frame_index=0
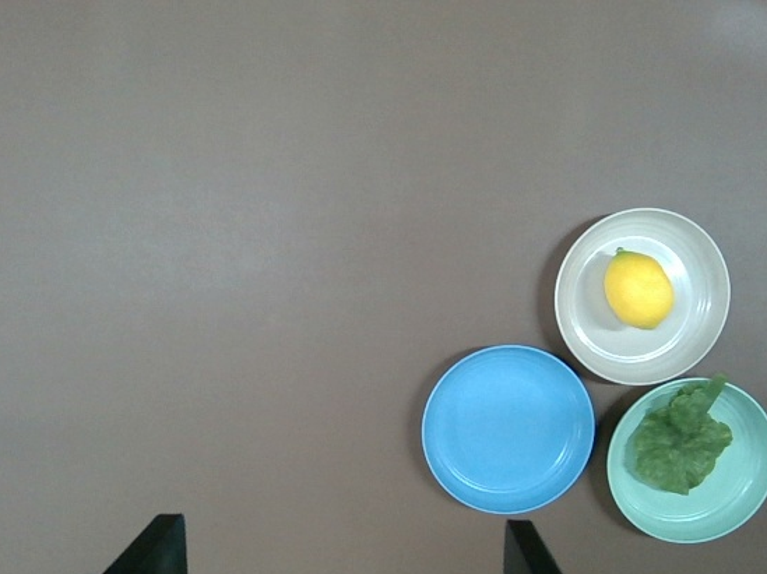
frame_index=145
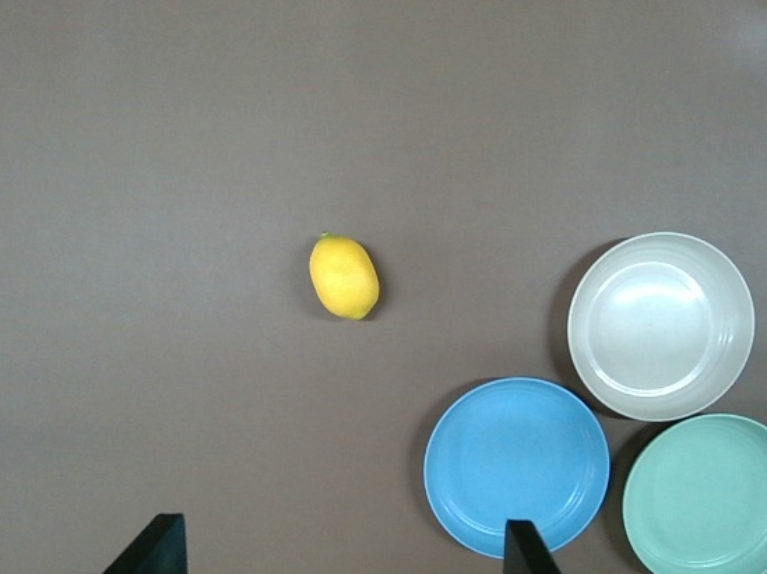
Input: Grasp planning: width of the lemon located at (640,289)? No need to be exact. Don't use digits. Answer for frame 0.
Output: seven centimetres
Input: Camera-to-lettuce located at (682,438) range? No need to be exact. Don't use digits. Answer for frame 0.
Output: sixty-three centimetres
